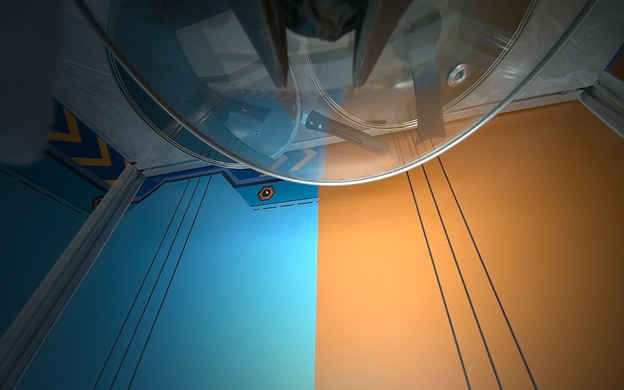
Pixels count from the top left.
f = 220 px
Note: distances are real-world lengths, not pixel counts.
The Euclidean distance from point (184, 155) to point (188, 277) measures 318 mm.
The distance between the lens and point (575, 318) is 288 mm.
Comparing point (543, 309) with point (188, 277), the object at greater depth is point (188, 277).
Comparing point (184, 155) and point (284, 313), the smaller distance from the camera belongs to point (284, 313).
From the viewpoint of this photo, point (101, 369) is 397 mm away.
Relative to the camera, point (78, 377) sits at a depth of 398 mm.
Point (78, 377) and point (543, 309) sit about 775 mm from each other.
